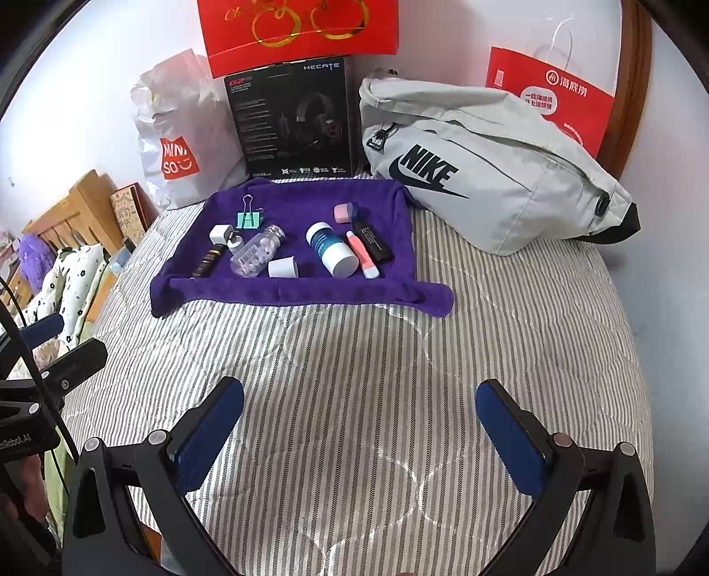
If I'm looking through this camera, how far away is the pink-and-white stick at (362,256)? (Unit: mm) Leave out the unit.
334
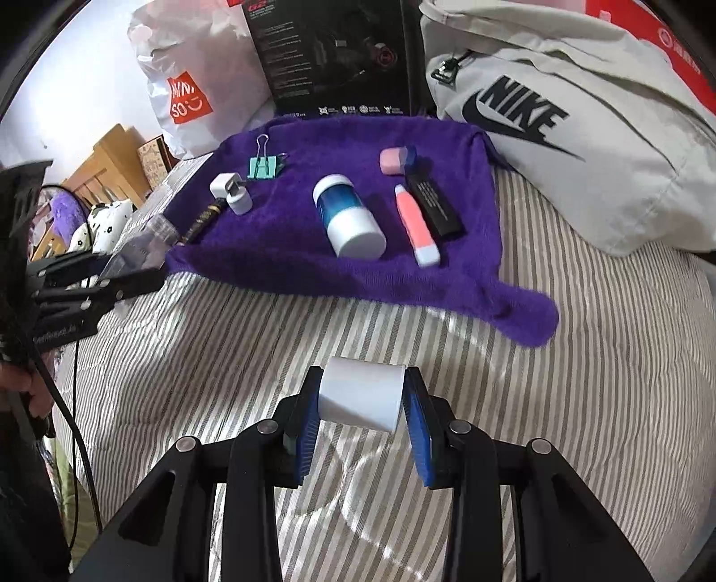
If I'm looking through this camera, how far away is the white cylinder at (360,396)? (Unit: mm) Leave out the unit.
99
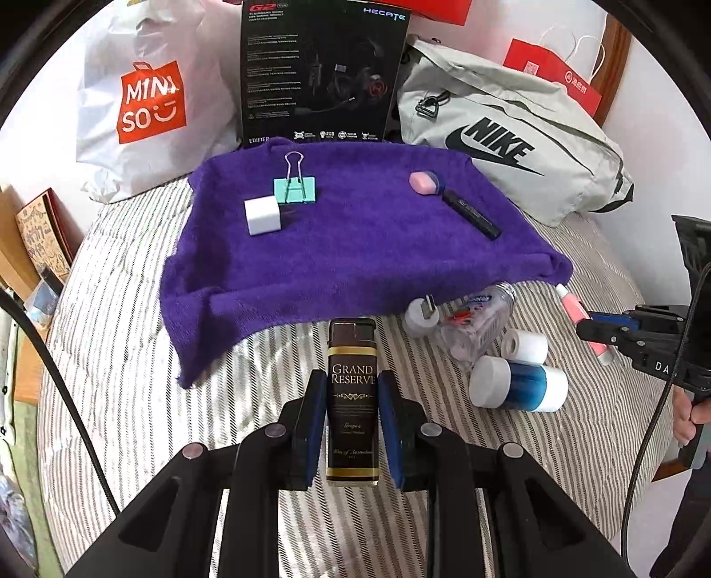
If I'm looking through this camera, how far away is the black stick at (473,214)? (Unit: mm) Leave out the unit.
274
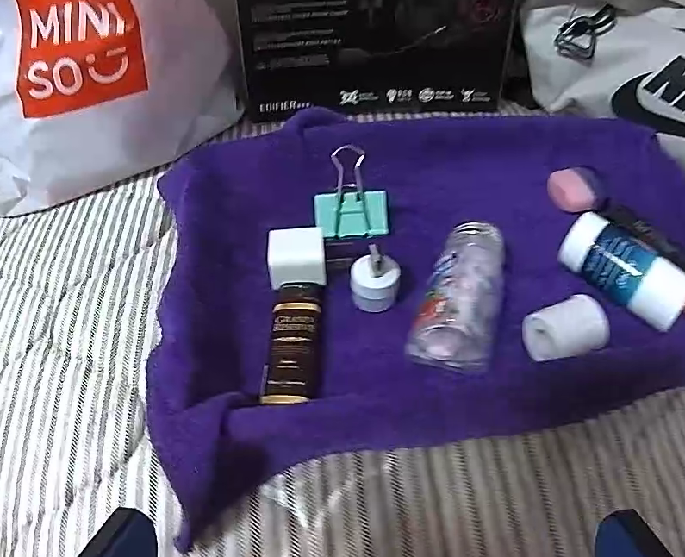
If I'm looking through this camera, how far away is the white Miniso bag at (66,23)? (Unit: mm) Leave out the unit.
262
